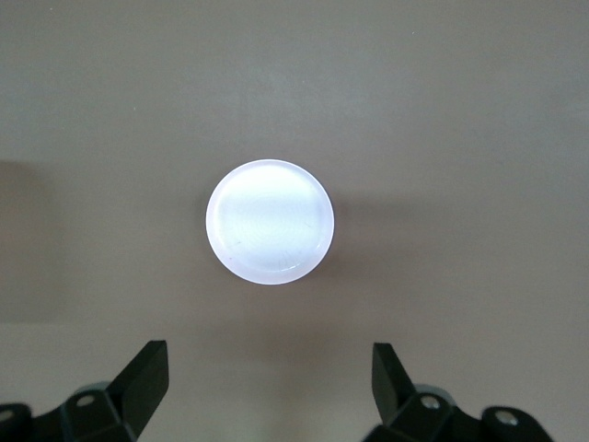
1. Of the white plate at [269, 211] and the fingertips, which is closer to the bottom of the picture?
the fingertips
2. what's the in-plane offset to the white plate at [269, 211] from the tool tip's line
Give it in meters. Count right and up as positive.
(-0.026, 0.034)
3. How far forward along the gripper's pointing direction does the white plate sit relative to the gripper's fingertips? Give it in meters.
0.369
